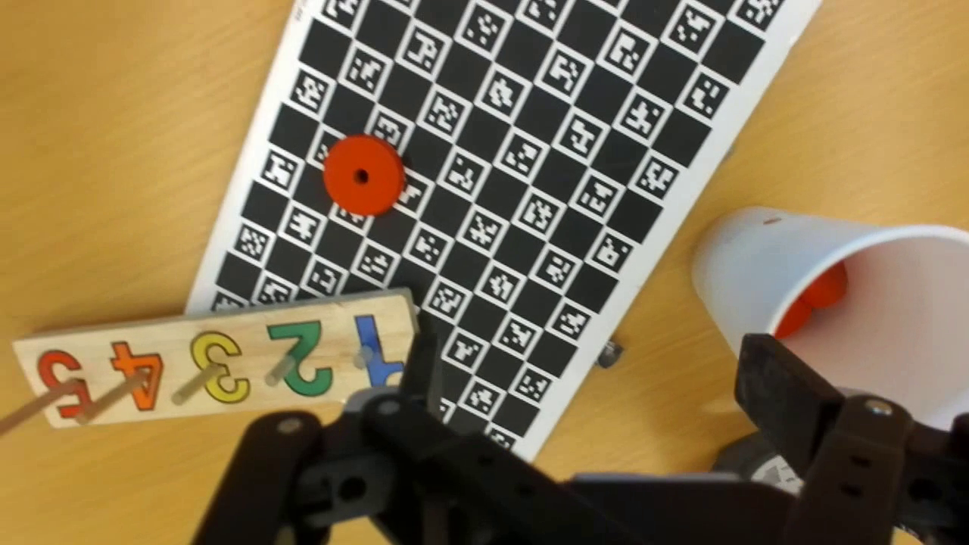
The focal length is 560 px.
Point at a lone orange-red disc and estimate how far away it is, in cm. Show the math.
Position in the image: (377, 176)
Edges: (322, 175), (405, 175)
Size in the image = 405 - 322 = 83 px
Real size ≈ 3.8 cm
Depth = focal length × real size / size in the image = 560 × 3.8 / 83 = 25.6 cm
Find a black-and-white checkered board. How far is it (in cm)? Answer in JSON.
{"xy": [521, 154], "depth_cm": 25.6}
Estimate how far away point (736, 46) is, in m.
0.237
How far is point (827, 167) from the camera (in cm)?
27.1
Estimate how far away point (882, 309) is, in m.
0.240
